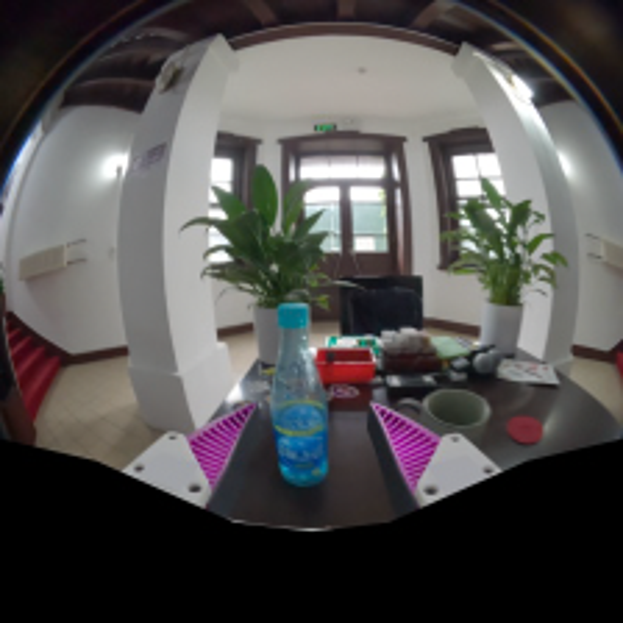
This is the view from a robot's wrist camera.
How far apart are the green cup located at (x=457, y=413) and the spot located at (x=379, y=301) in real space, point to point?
845 millimeters
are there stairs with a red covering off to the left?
yes, there are red stairs at the left edge.
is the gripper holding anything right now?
it doesn't look like it, the jaws are open with a bottle standing between them.
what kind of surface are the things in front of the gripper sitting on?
they're on a dark, shiny table.
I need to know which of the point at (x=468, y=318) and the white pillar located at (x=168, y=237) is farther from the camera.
the point at (x=468, y=318)
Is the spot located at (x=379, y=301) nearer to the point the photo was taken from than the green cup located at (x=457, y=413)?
no
